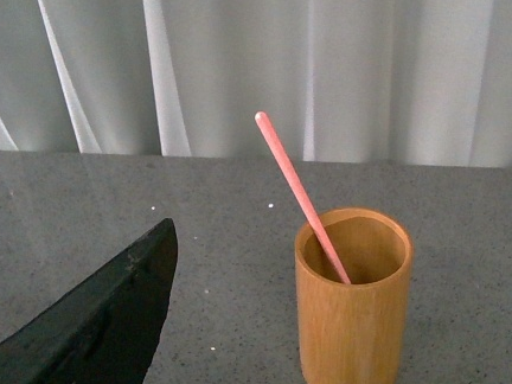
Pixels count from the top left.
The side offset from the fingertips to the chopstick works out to 2.5 centimetres to the left.
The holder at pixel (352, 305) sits 21.7 centimetres from the gripper's fingertips.
